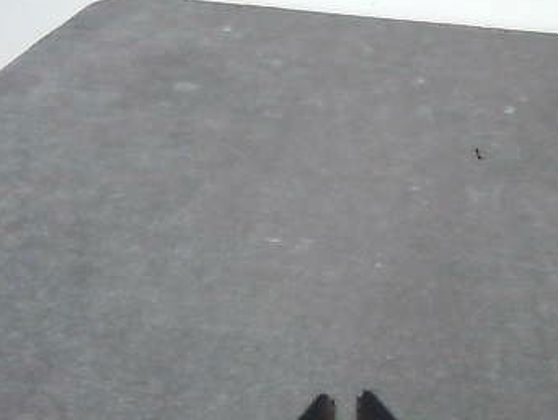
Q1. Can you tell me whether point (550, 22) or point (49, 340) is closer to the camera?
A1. Between point (550, 22) and point (49, 340), the one more in the foreground is point (49, 340).

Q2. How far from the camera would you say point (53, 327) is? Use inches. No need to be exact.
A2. Point (53, 327) is at a depth of 13 inches.

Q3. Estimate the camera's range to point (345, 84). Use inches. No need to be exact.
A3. The estimated depth of point (345, 84) from the camera is 22 inches.

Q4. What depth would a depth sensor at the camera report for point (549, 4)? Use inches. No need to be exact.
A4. Measured from the camera, point (549, 4) is 27 inches away.

